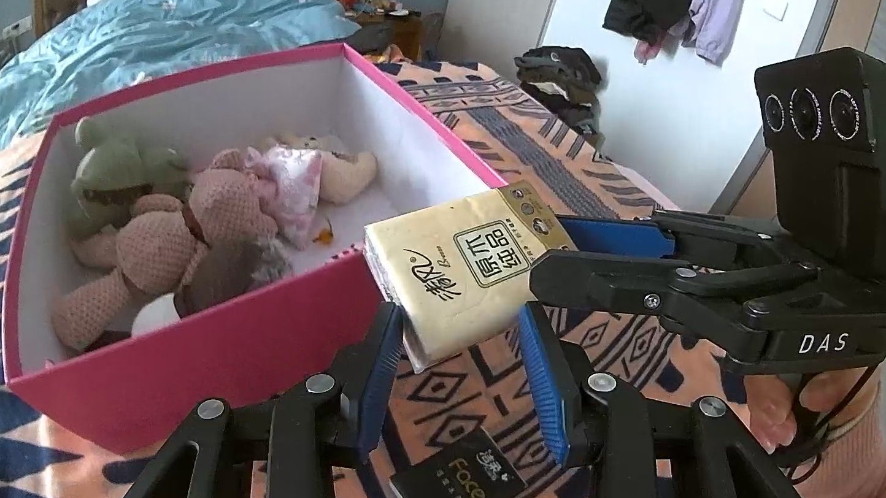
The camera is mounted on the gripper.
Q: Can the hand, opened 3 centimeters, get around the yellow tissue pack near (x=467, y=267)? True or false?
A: False.
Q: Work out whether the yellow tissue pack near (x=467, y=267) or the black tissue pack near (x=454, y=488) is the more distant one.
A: The black tissue pack.
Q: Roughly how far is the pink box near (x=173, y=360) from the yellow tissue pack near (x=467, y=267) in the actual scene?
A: 13.1 centimeters.
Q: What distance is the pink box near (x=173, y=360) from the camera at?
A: 11.5 centimeters.
